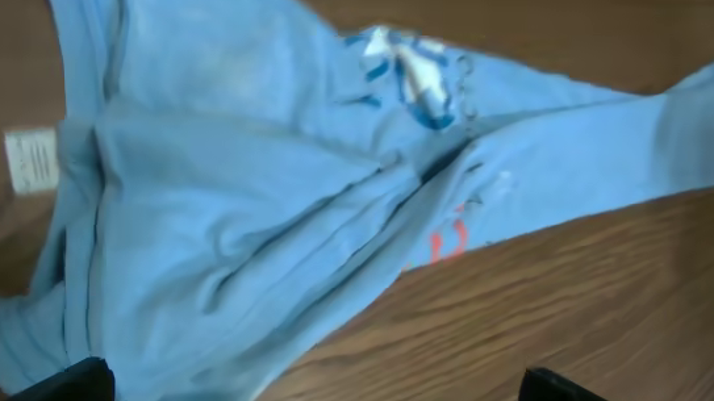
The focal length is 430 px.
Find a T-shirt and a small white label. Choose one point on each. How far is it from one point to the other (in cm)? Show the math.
T-shirt: pixel (224, 230), depth ≈ 19.7 cm
Small white label: pixel (32, 161), depth ≈ 19.1 cm
Gap in the image plane ≈ 9.1 cm
Depth gap = 19.7 − 19.1 = 0.6 cm
Total distance = √(gap in the image plane² + depth gap²) = √(9.1² + 0.6²) = 9.1 cm
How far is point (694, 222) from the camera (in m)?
0.43
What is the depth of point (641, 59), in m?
0.41
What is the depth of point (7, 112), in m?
0.19
